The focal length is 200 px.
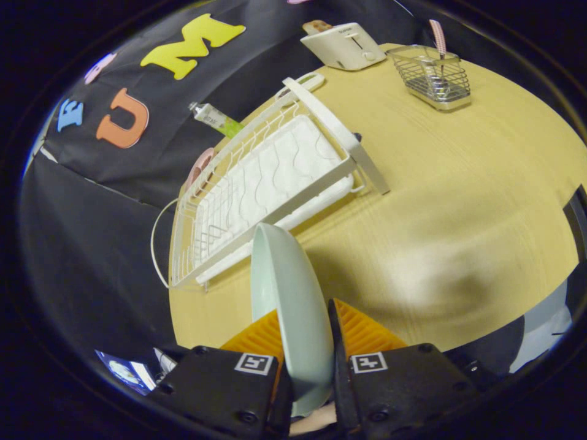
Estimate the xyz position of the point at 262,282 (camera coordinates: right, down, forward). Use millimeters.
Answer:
(-37, 80, 211)

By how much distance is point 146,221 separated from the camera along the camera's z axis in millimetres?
815

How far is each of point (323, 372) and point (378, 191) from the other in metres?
0.184

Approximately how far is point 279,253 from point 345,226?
11.3 cm

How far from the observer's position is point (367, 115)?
253 mm

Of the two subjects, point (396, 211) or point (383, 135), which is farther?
point (383, 135)

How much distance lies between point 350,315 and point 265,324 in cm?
5.3

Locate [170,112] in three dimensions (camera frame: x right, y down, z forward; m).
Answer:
(-0.525, -0.508, 0.568)

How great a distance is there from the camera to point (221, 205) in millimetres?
430

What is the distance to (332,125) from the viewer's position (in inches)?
5.20

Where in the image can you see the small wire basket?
(433,76)

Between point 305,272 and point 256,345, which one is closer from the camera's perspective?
point 256,345

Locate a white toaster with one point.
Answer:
(345,45)

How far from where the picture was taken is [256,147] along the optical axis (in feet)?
1.315

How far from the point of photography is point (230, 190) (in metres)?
0.426

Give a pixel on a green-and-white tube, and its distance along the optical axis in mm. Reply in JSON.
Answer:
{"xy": [215, 118], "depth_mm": 448}

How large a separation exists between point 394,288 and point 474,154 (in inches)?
7.07

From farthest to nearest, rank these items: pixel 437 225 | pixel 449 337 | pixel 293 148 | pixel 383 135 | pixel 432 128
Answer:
pixel 293 148 > pixel 383 135 > pixel 432 128 > pixel 437 225 > pixel 449 337

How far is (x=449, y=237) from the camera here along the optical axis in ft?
0.418

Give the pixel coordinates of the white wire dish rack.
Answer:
(265,183)

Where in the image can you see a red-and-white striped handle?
(438,37)

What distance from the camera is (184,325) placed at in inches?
16.38

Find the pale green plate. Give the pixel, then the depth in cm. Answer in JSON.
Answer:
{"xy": [287, 287], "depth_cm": 9.4}
